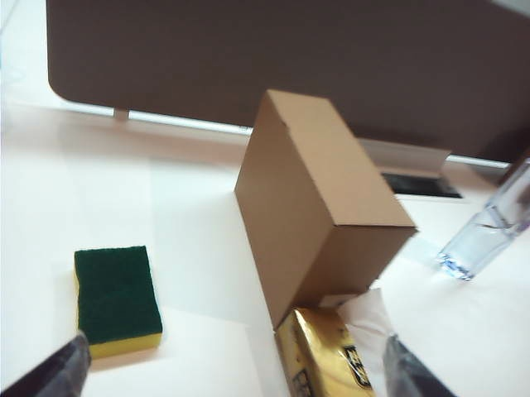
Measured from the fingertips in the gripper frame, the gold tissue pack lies 55 mm right, 217 mm down and 166 mm forward.
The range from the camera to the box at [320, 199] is 337 mm.
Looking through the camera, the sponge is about 355 mm away.
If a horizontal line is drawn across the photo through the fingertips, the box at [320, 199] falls above it.
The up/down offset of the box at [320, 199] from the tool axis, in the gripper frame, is 84 mm down.
